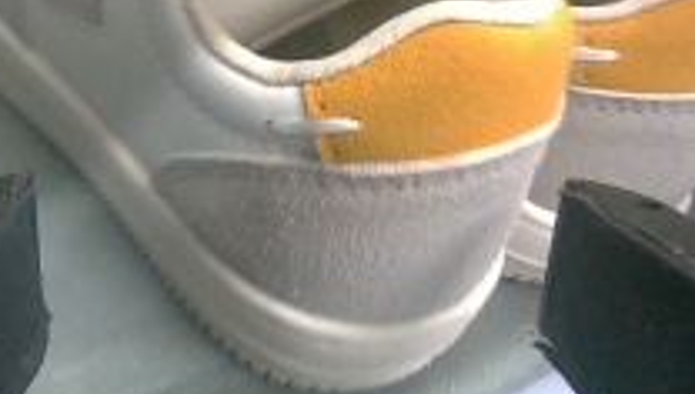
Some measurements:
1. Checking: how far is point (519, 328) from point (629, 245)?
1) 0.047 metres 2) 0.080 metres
2
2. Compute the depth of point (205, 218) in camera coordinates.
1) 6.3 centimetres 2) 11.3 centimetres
2
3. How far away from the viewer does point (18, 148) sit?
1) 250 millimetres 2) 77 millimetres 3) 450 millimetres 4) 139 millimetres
4
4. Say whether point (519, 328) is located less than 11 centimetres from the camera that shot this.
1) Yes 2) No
2
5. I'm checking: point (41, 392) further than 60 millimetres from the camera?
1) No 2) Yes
2
